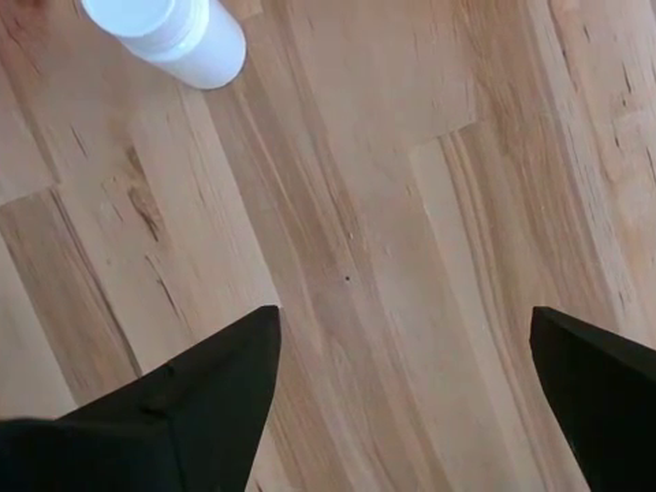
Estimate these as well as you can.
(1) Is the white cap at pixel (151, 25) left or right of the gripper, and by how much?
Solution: Maybe 87 mm to the left.
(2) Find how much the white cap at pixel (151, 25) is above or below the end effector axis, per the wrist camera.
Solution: About 75 mm up.
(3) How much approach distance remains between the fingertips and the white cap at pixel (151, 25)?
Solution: Around 76 mm forward.
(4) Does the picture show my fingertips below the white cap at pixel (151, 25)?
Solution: Yes.
